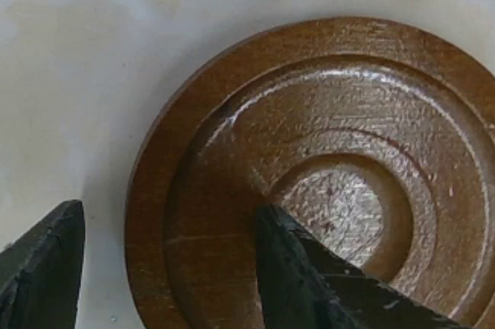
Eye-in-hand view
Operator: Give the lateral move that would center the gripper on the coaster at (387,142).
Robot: 5.5 centimetres right
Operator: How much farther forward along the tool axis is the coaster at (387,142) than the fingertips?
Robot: 1.6 centimetres
